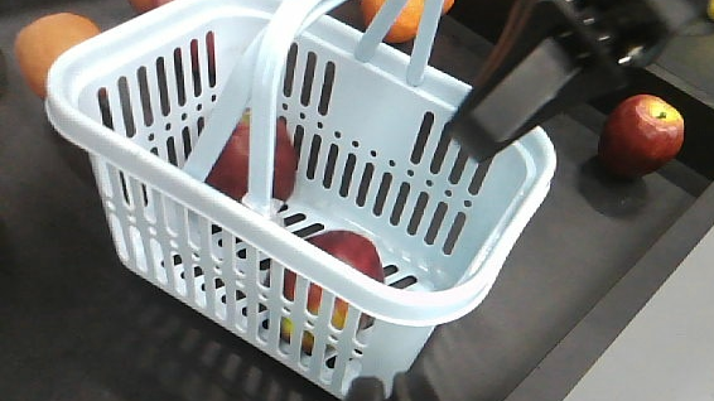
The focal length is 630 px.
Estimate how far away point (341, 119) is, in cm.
46.1
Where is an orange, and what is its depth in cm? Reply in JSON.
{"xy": [52, 34], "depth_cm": 50.6}
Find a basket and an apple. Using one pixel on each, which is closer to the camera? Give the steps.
Basket: at (153, 95), depth ≈ 40.7 cm
Apple: at (643, 130), depth ≈ 60.1 cm
Comparison: 40.7 < 60.1
Closer: basket
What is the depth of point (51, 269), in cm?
44.3
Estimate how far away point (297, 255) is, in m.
0.29
